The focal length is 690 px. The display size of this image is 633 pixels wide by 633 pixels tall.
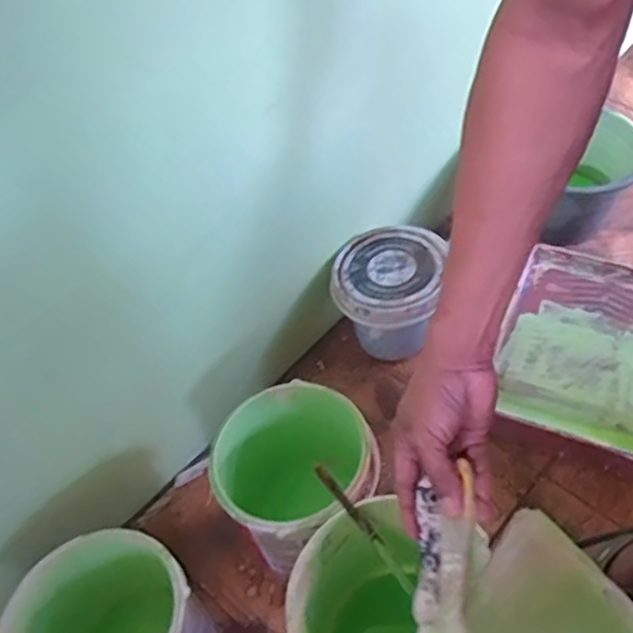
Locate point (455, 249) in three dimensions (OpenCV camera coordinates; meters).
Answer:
(0.090, -0.044, 0.441)

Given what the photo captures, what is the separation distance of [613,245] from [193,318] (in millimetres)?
759

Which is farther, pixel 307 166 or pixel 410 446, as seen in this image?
pixel 307 166

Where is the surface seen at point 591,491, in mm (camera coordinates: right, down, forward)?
(377, 241, 922)

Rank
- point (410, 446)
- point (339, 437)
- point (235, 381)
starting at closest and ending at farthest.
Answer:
1. point (410, 446)
2. point (339, 437)
3. point (235, 381)

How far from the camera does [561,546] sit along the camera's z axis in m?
0.679

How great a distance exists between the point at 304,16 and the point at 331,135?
0.533ft

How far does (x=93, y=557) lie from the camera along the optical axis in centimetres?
81.2

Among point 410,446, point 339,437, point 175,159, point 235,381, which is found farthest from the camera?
point 235,381

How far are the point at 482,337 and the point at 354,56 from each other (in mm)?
533

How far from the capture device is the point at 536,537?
66.9cm

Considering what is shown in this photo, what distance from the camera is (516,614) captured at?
2.215ft

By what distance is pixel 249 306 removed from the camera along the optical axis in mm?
981

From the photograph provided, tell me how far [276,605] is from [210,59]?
66.2 cm

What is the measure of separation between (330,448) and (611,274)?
0.550 m

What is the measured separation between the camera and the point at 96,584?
83.2 centimetres

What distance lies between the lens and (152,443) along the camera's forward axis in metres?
0.977

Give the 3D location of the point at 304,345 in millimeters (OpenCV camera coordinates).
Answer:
(-17, 47, 1130)

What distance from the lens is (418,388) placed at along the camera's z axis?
1.624 feet

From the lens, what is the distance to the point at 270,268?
97.2 centimetres

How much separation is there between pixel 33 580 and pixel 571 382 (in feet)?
2.427

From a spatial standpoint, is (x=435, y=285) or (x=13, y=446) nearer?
(x=13, y=446)

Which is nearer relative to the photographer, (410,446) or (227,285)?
(410,446)
